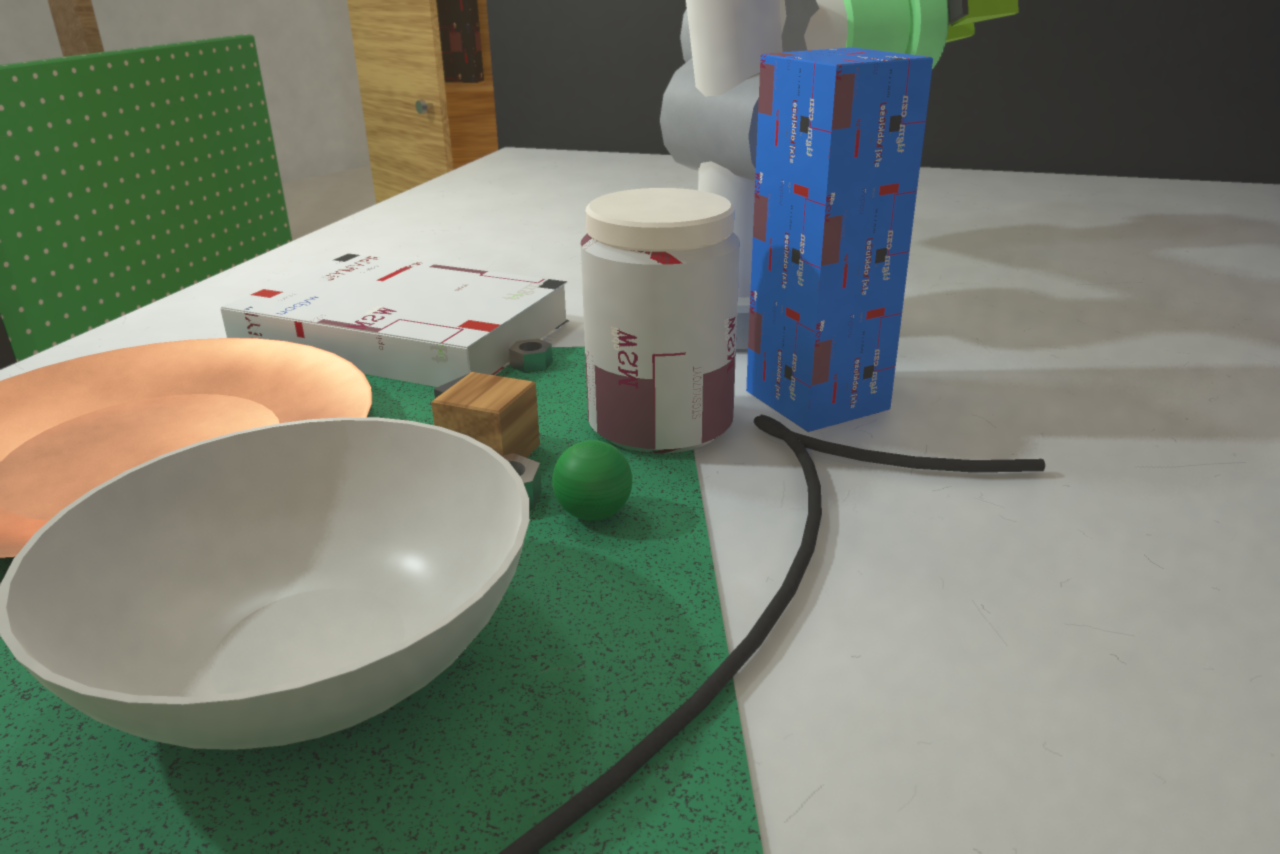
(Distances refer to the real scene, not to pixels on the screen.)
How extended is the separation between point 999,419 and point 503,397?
299mm

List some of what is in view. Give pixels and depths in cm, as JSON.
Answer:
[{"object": "plate", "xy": [150, 413], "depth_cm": 57.4}, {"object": "nut", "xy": [531, 355], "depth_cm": 62.7}]

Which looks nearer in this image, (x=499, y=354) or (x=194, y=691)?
(x=194, y=691)

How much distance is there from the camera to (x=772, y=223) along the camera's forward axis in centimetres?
53.8

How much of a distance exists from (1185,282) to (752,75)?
1.466ft

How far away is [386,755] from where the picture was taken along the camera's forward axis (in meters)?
0.333

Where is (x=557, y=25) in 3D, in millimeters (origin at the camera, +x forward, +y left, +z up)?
(1267, 112, 546)

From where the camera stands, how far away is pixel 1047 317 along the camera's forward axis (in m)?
0.719

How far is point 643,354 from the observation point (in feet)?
1.625

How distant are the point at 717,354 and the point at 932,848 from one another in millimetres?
277

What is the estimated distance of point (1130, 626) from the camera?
394 mm

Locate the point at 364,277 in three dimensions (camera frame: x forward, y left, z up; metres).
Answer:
(0.718, 0.212, 0.115)

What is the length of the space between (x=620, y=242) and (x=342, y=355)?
25.4cm

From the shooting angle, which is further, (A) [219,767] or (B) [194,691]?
(B) [194,691]

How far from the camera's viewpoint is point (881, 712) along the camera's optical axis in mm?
352

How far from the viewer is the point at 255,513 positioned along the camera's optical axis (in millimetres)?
425

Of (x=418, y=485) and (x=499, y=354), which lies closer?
(x=418, y=485)

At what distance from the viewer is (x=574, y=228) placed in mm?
965
